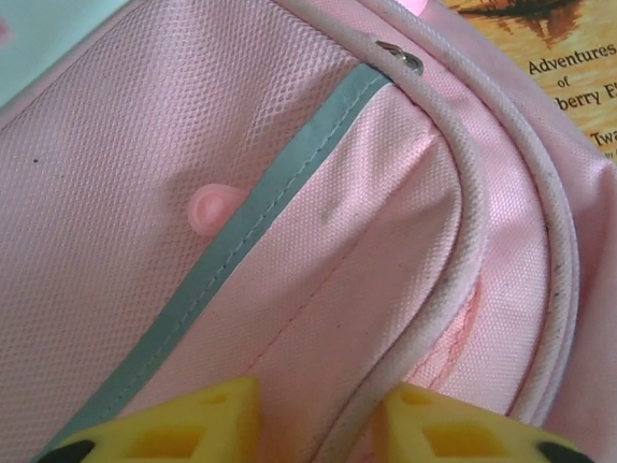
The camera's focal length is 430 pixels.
how far the pink backpack seen at [431, 233] from gripper fingers
4.4 cm
